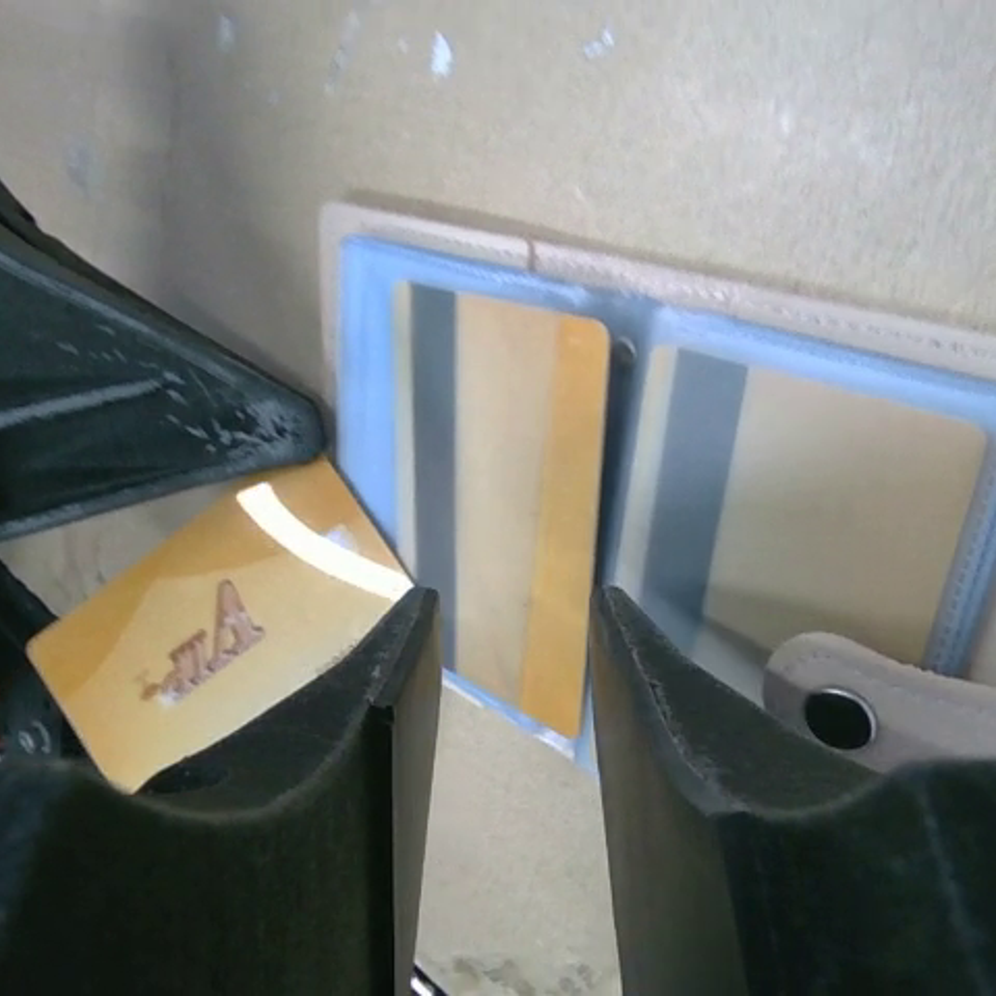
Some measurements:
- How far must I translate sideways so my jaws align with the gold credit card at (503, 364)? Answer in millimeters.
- 2 mm to the left
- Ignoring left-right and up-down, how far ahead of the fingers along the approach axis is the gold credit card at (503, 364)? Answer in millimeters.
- 52 mm
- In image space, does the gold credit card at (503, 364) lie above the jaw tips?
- yes
